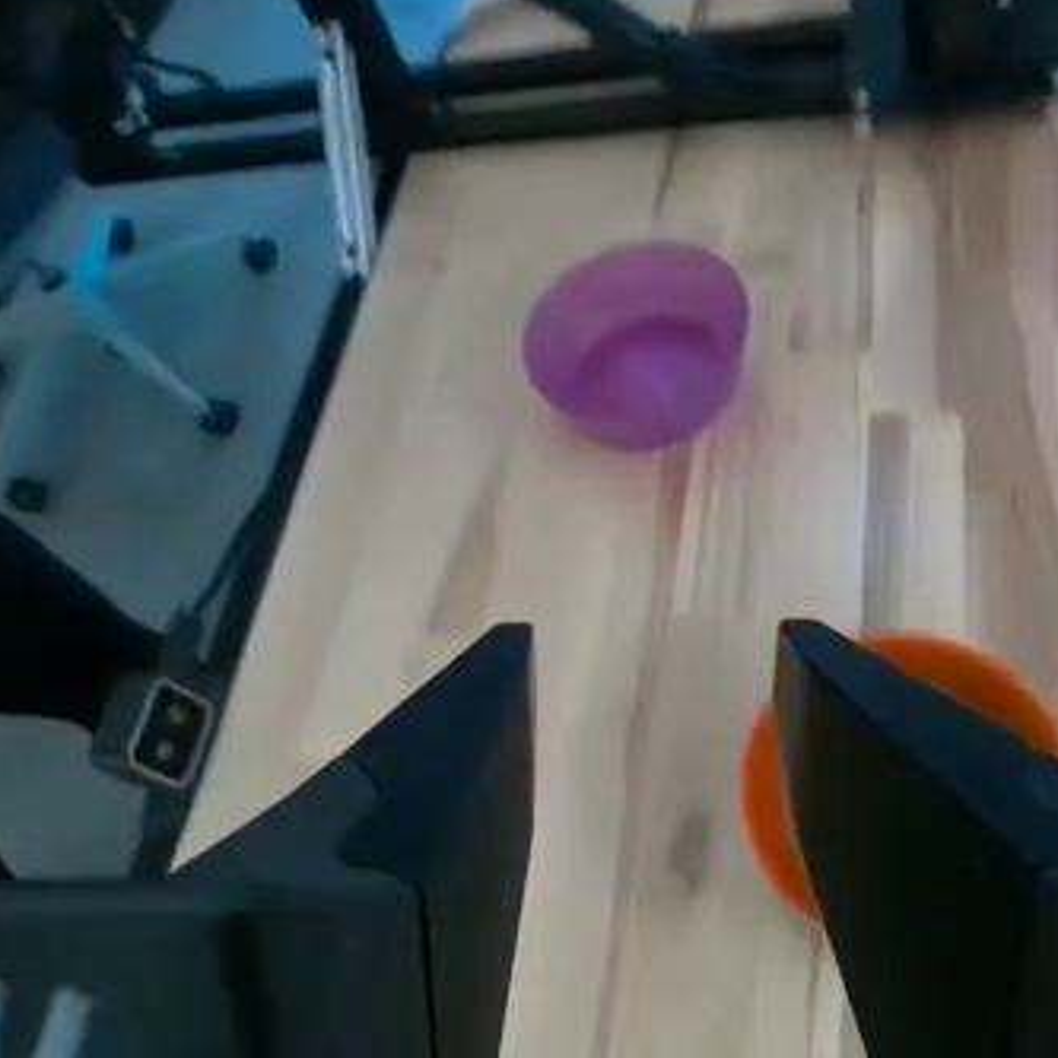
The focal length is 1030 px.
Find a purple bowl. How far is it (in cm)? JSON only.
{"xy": [637, 322], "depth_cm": 59.0}
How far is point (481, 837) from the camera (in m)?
0.073
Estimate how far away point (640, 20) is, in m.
0.620
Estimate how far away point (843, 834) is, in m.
0.085
